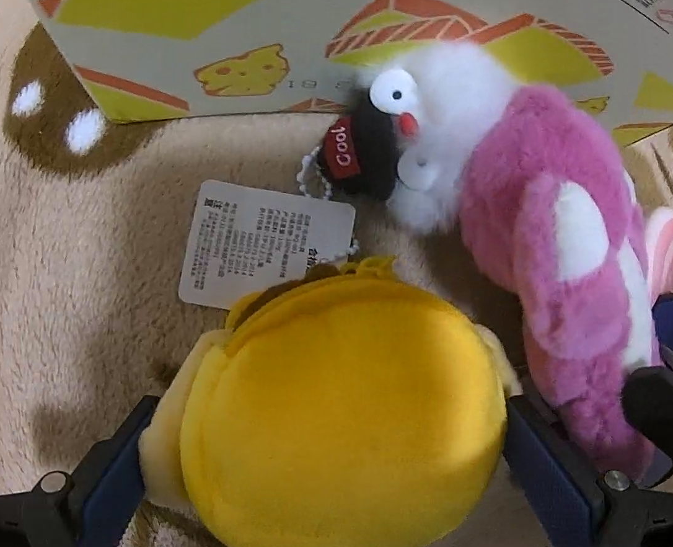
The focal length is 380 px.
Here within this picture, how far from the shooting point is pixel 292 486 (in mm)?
70

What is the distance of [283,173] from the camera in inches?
4.90

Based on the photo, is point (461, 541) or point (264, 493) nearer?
point (264, 493)

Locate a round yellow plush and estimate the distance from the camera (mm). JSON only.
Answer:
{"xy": [341, 424], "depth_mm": 75}

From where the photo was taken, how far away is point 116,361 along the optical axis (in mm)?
105

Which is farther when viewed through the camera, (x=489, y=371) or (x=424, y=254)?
(x=424, y=254)

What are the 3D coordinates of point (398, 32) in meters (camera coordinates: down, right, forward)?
(-0.064, 0.017, 0.086)

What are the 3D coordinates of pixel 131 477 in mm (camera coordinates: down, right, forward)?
(47, -48, 71)

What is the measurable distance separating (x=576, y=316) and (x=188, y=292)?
10.4cm

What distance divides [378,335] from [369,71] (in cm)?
7.8

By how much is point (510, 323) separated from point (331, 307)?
0.274 ft

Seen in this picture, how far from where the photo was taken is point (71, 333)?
103 mm

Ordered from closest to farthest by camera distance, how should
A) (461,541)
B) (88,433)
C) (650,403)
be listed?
(650,403)
(88,433)
(461,541)

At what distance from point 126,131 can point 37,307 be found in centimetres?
7.0

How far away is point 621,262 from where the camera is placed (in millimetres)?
65

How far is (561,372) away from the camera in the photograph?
7.0 cm

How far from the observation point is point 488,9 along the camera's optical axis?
74mm

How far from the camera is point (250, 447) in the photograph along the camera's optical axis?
0.071 m
